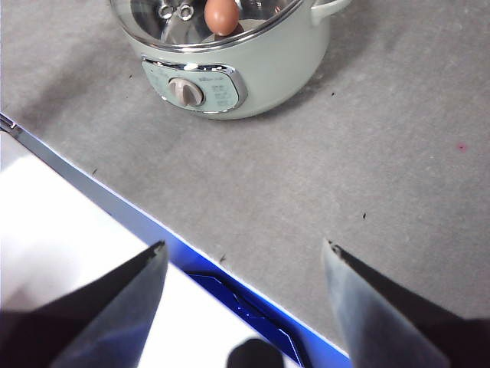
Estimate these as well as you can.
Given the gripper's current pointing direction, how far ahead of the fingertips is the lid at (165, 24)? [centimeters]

38.1 centimeters more.

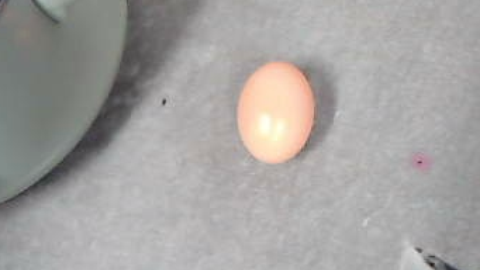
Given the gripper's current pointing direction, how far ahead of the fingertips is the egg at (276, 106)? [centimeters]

21.1 centimeters more.

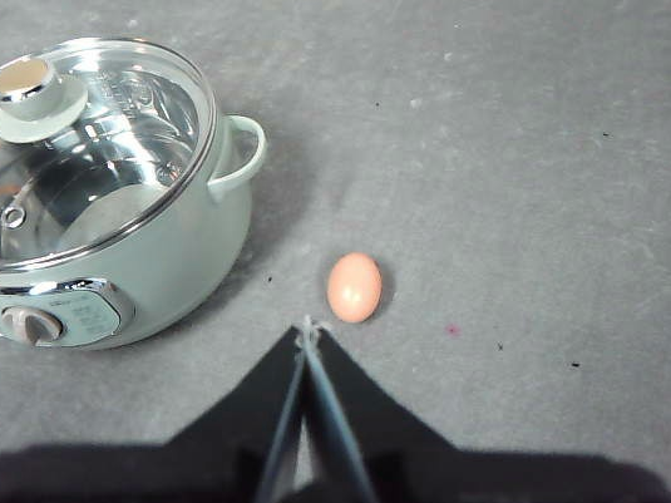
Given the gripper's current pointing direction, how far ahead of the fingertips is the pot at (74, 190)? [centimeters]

37.9 centimeters more.

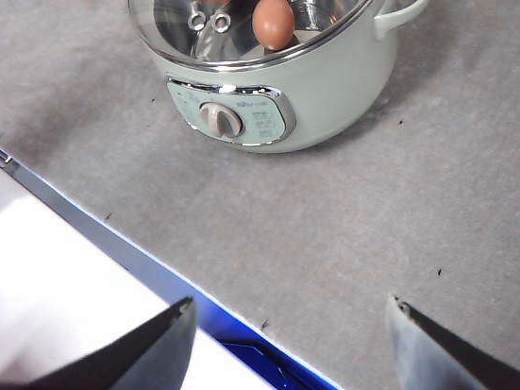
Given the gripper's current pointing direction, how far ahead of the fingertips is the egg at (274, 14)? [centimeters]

34.4 centimeters more.

